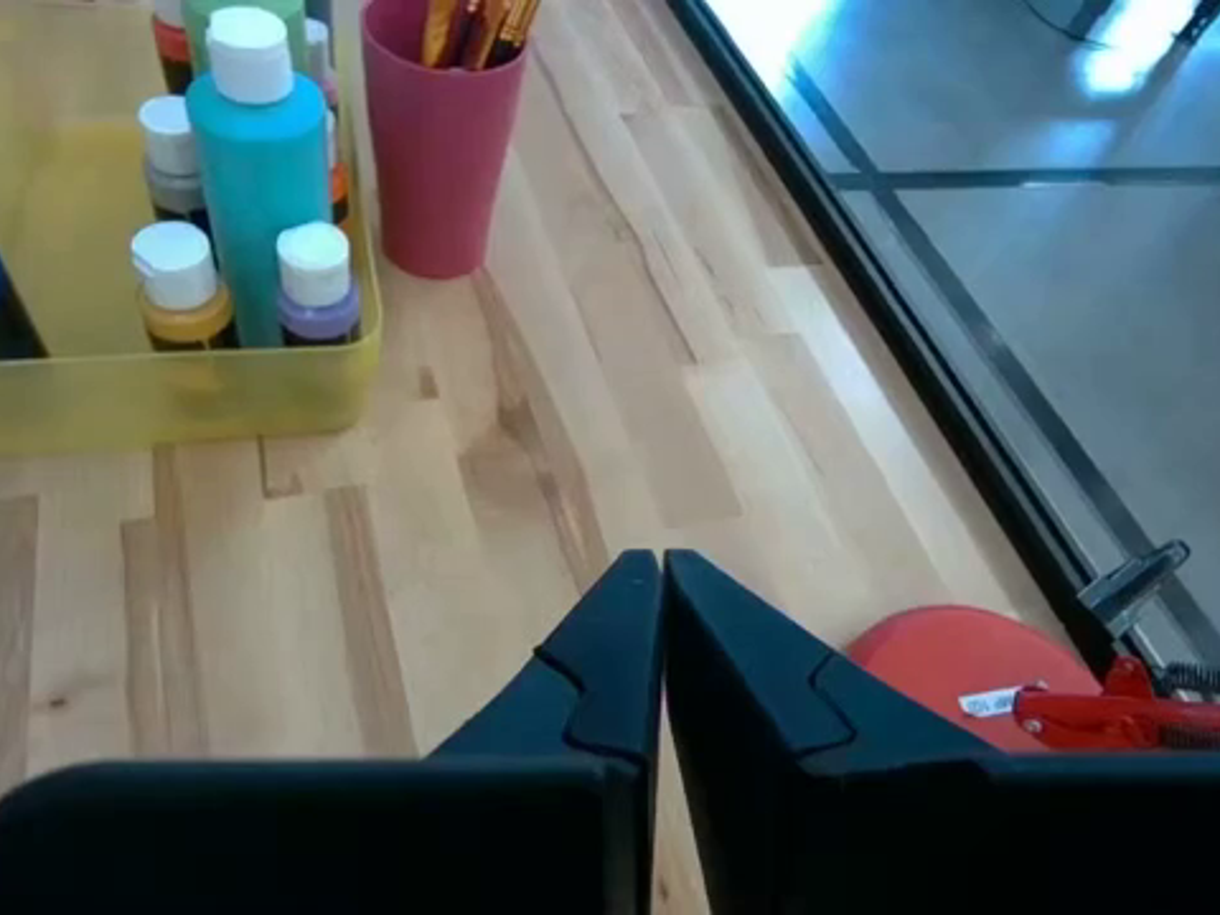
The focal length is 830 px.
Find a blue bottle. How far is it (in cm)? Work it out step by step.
Position in the image: (255, 102)
Edges: (203, 186), (325, 162)
Apparent size = sqrt((325 - 203)**2 + (186 - 162)**2) = 124 px
True size ~ 4.7 cm
Depth = focal length * true size / apparent size = 830 * 4.7 / 124 = 31.5 cm
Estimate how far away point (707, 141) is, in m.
0.590
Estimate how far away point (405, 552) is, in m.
0.363
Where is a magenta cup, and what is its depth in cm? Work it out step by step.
Position in the image: (440, 110)
Edges: (374, 139), (509, 139)
Apparent size = 509 - 374 = 135 px
True size ~ 6.4 cm
Depth = focal length * true size / apparent size = 830 * 6.4 / 135 = 39.3 cm
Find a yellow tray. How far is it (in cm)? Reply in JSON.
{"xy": [52, 80], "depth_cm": 45.7}
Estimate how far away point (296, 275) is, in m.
0.315
